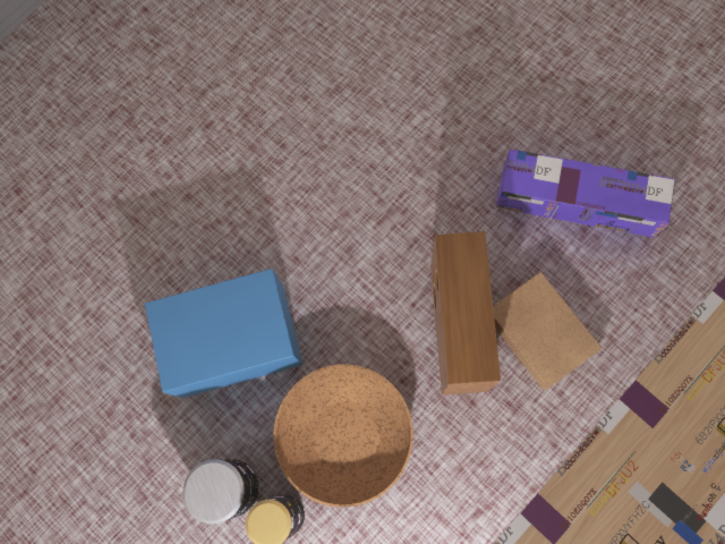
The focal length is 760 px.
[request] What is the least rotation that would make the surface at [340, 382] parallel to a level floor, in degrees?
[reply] 47
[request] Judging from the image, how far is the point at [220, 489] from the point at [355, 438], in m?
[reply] 0.194
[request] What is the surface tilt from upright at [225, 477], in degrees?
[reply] 90
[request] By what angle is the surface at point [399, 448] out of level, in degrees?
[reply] 52
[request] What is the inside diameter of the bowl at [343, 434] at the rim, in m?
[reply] 0.170
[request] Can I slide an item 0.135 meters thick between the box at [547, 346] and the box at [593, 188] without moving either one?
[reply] No.
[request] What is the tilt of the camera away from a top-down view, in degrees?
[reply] 14
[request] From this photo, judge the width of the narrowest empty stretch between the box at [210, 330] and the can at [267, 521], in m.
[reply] 0.158
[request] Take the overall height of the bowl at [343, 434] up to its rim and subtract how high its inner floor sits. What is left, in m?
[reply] 0.053
